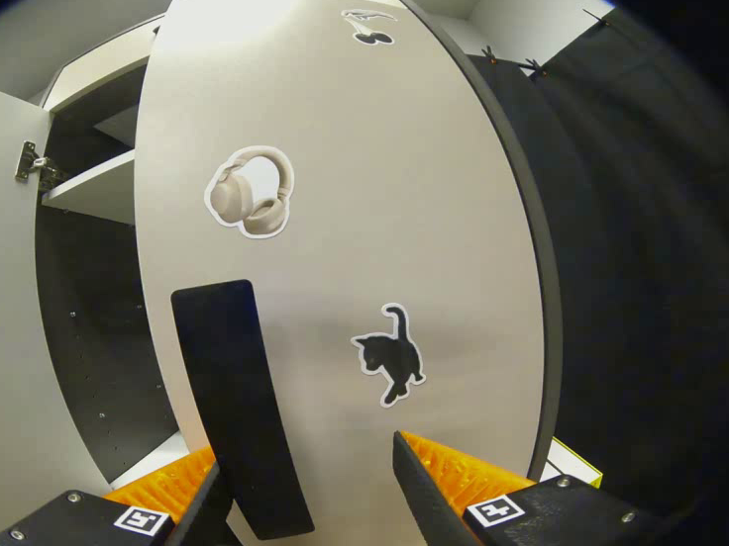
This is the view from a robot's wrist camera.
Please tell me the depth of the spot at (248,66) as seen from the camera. Approximately 157 mm.
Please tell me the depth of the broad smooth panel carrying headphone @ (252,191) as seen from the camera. Approximately 151 mm.
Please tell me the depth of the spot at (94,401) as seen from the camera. Approximately 258 mm.
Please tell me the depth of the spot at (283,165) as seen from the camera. Approximately 155 mm.
